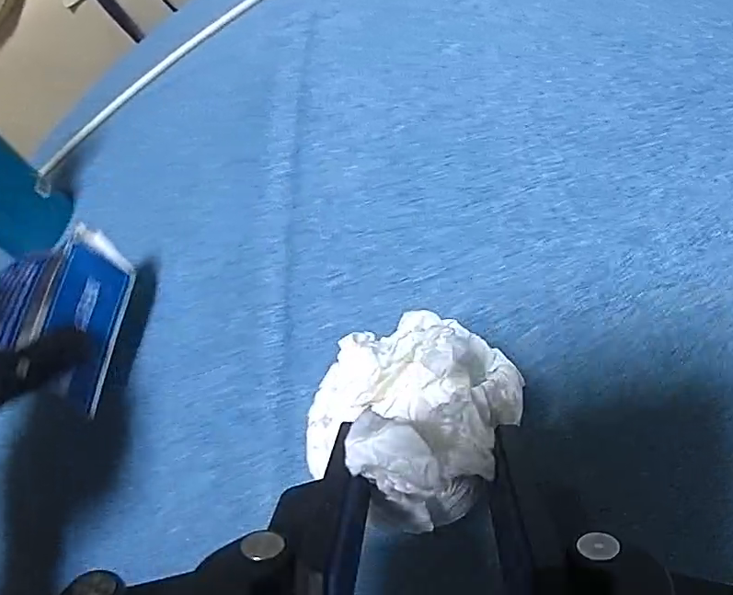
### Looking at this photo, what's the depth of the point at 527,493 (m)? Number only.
0.089

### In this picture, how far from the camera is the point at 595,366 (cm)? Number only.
15.5

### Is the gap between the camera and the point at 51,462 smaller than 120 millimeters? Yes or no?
No.

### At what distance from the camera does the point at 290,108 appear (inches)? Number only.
12.2

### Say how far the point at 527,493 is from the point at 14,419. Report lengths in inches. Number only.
12.2

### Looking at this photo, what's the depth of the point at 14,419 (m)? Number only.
0.285

